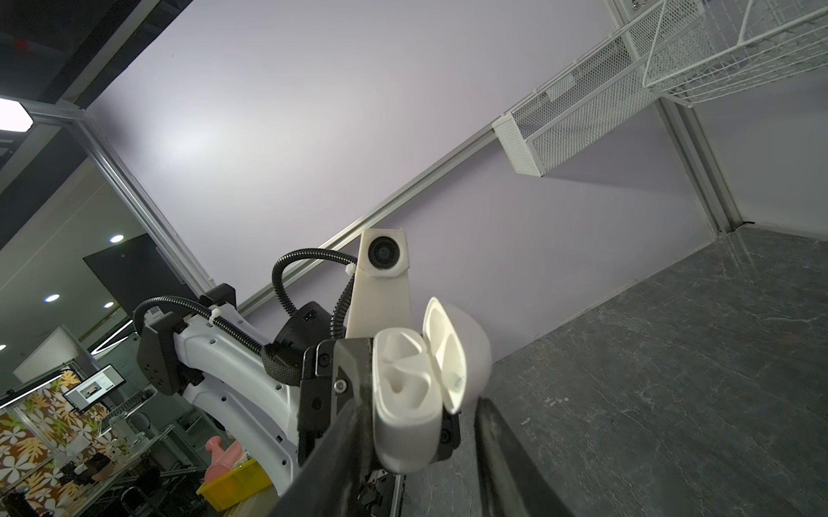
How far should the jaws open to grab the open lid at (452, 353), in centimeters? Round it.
About 2 cm.
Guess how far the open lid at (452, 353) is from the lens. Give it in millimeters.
About 95 mm.
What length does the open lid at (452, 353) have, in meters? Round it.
About 0.03 m.
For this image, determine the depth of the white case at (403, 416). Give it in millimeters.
About 86 mm.
